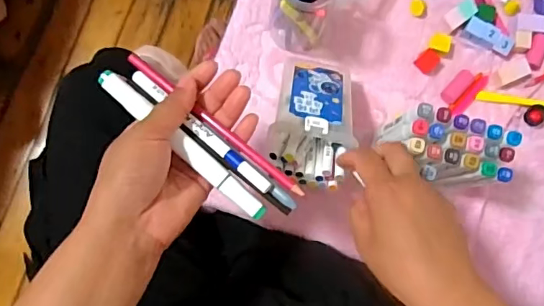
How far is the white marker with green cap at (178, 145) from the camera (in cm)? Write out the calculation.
Opposite edges: (102, 73), (262, 215)
Actual size across the line of sight ≈ 16.3 cm
Size in the image = √((262 - 102)² + (215 - 73)²) = 214 px
Focal length ≈ 480 px
Distance from the camera = focal length × actual size / size in the image = 480 × 16.3 / 214 = 36.6 cm
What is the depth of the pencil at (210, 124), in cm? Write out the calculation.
Opposite edges: (130, 56), (302, 196)
Actual size across the line of sight ≈ 17.4 cm
Size in the image = √((302 - 130)² + (196 - 56)²) = 222 px
Distance from the camera = focal length × actual size / size in the image = 480 × 17.4 / 222 = 37.6 cm
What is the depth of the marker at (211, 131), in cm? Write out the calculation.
Opposite edges: (139, 70), (273, 188)
Actual size across the line of sight ≈ 13.7 cm
Size in the image = √((273 - 139)² + (188 - 70)²) = 179 px
Distance from the camera = focal length × actual size / size in the image = 480 × 13.7 / 179 = 36.7 cm
